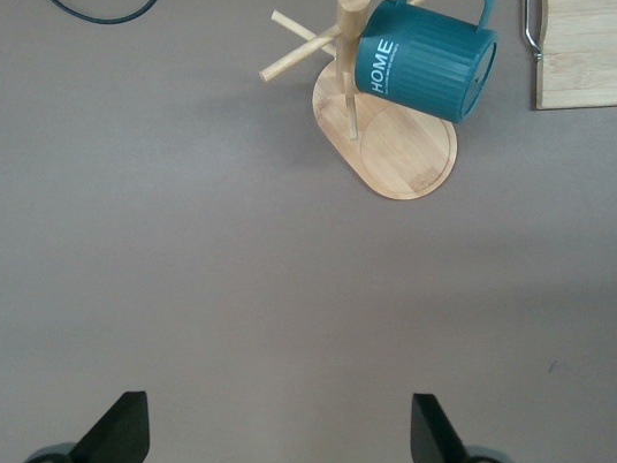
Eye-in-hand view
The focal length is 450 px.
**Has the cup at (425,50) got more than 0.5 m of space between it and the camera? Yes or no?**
No

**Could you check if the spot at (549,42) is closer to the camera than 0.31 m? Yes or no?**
No

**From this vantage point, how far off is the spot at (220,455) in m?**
~0.670 m

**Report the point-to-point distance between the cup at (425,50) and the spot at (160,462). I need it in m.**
~0.678 m

